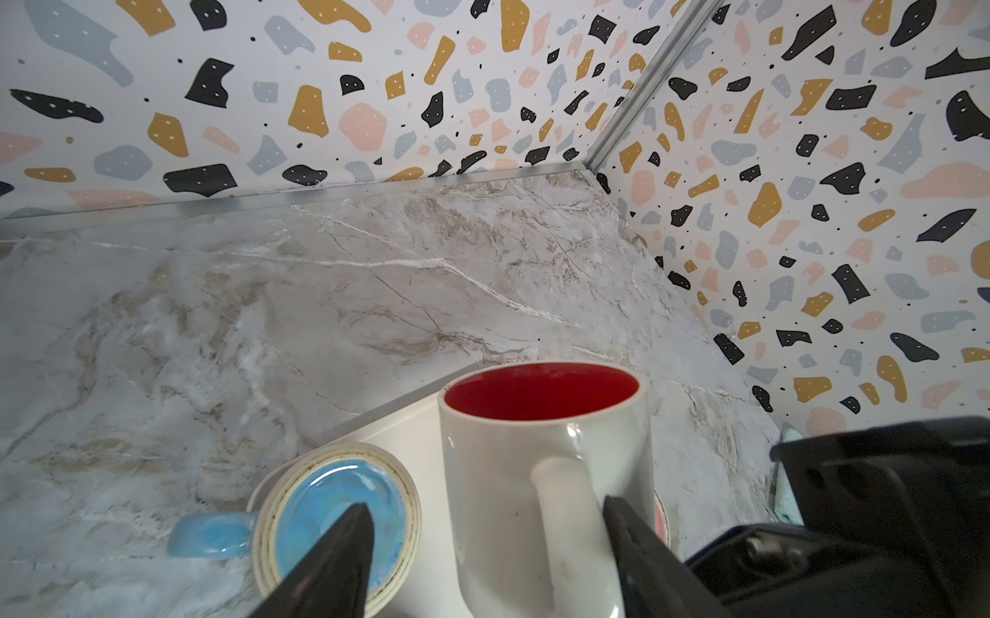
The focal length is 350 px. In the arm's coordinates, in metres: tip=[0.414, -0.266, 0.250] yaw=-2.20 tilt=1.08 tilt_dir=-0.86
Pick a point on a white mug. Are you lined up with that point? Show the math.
White mug: at (540, 443)
Where the gripper would land, going straight down: (452, 526)
Offset right in the picture: about 0.013 m
Offset up in the picture: about 0.018 m
Picture right, in the arm's axes = (cos(yaw), sin(yaw)) = (cos(-2.20), sin(-2.20)) = (-0.589, -0.808)
Picture up, in the arm's axes = (-sin(yaw), cos(yaw)) = (0.808, -0.589)
Move = offset right * picture right + offset up * picture up = 0.013 * (-0.589, -0.808) + 0.018 * (0.808, -0.589) = (0.007, -0.021) m
Goal = tip + move = (0.414, -0.266) + (0.007, -0.021) = (0.421, -0.287) m
Length of the move = sqrt(0.007^2 + (-0.021)^2) = 0.022 m
Lined up (within 0.02 m)? 0.022 >= 0.02, so no
